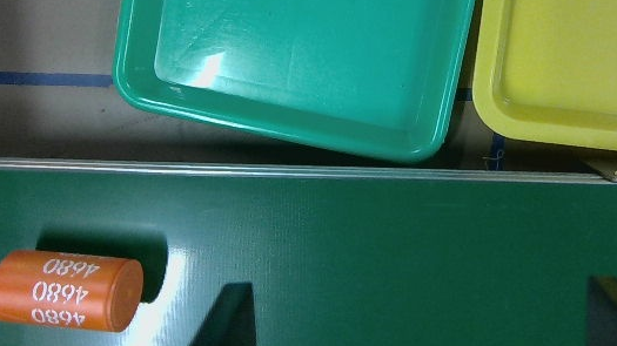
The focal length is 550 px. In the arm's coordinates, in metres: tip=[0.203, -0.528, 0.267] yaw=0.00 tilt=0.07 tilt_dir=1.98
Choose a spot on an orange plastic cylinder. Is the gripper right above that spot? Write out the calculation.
Orange plastic cylinder: pixel (74, 291)
Going straight down, the gripper lands at: (402, 157)
Error right in the image ≈ -0.205 m
Error up in the image ≈ -0.067 m
Image right, in the arm's axes = (cos(yaw), sin(yaw)) = (cos(0.00), sin(0.00)) = (1.000, 0.000)
Image up, in the arm's axes = (-sin(yaw), cos(yaw)) = (0.000, 1.000)
Move = error right · image right + error up · image up = -0.205 · (1.000, 0.000) + (-0.067) · (0.000, 1.000) = (-0.205, -0.067) m
Target = tip + move = (0.203, -0.528) + (-0.205, -0.067) = (-0.002, -0.595) m
Length of the move = √((-0.205)² + (-0.067)²) = 0.216 m
Lined up (within 0.02 m)? 0.216 ≥ 0.02, so no
